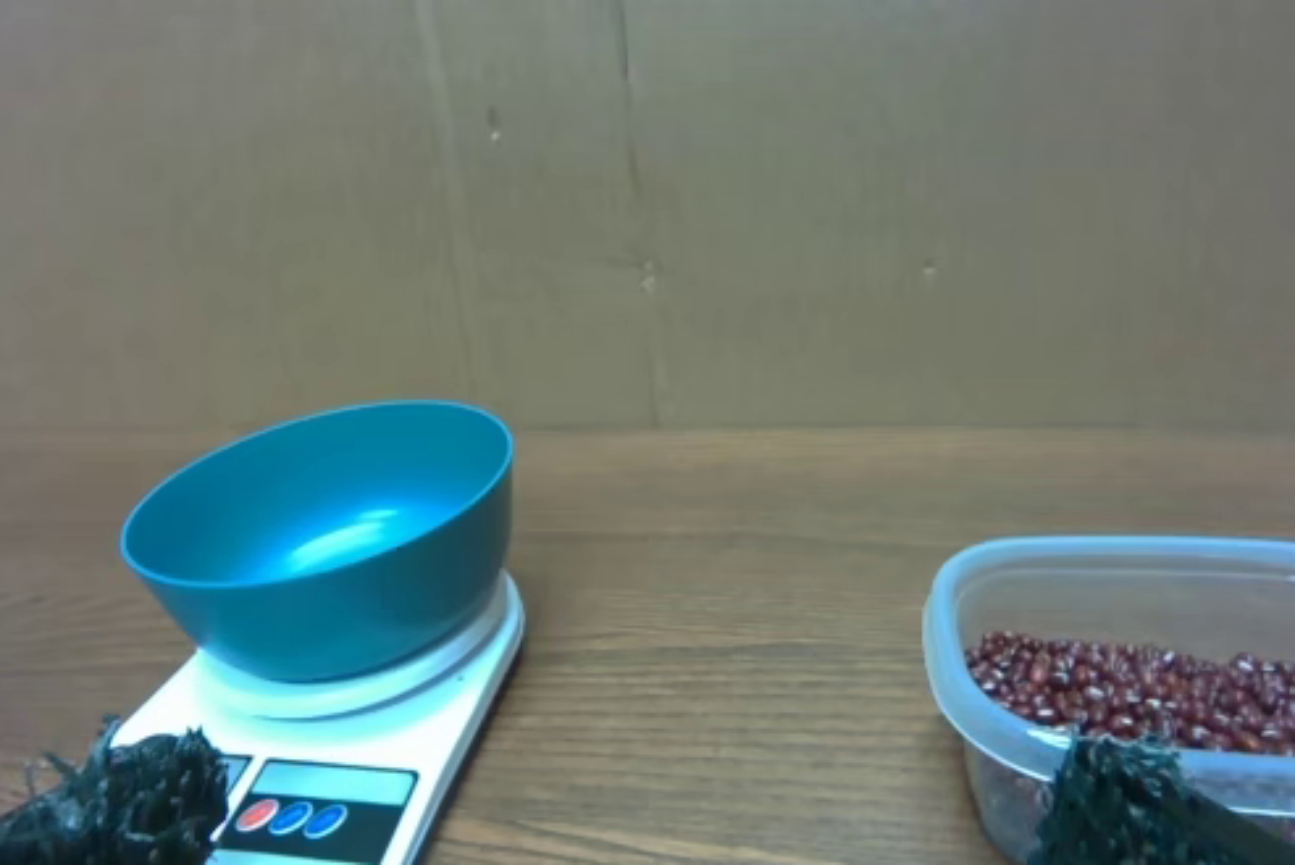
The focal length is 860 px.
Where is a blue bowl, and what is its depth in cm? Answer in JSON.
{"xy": [319, 542], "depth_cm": 43.9}
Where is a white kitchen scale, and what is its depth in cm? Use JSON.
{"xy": [342, 748], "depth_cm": 33.7}
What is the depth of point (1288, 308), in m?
0.518
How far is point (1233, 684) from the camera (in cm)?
29.5
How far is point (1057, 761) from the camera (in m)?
0.235
